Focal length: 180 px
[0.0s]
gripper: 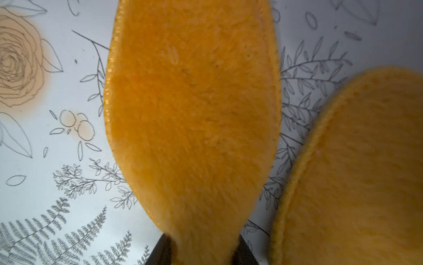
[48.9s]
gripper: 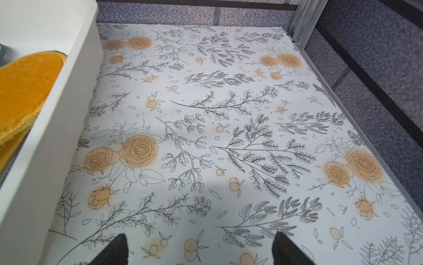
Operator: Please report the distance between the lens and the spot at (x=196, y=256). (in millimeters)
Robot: 144 mm.
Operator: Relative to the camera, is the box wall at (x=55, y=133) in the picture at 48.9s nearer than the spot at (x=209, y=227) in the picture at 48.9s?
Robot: Yes.
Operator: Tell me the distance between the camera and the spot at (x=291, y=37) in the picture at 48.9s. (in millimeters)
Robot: 467 mm.
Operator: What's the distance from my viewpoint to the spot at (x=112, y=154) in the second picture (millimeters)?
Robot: 184 mm.
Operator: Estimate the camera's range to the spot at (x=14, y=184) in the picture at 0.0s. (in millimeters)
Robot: 90 mm.
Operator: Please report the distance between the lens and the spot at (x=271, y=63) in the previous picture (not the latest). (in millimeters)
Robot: 82 mm.
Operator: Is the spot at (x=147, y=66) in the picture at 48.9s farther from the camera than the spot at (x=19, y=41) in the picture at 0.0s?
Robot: Yes.
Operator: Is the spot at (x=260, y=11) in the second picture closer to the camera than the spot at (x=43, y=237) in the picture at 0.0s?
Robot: No.
